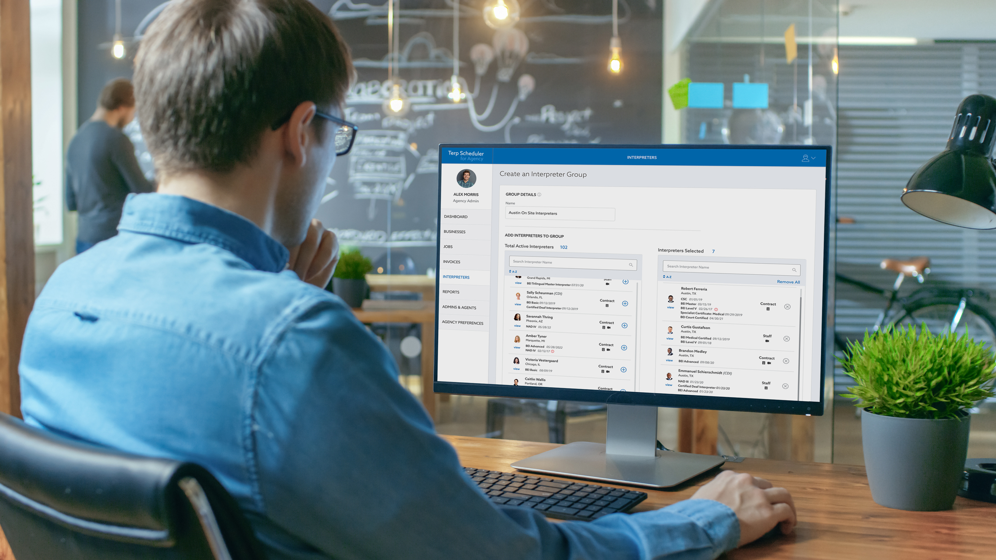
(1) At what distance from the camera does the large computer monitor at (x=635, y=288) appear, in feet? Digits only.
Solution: 5.3
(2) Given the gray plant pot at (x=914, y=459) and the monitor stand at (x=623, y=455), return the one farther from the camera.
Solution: monitor stand
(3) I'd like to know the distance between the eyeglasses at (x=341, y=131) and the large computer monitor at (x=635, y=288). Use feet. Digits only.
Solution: 1.5
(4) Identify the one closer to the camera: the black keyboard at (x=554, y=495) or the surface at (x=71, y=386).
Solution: surface at (x=71, y=386)
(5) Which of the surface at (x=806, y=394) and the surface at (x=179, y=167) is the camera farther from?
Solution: surface at (x=806, y=394)
